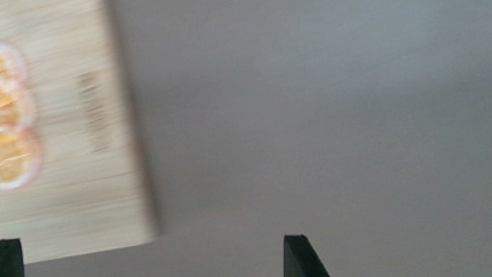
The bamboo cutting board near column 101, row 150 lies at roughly 38.7 centimeters from the camera.
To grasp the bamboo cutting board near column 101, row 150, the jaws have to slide left.
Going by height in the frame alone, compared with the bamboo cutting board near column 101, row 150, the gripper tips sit lower.
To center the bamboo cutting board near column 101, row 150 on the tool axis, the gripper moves 5.9 centimeters to the left and 2.5 centimeters down.
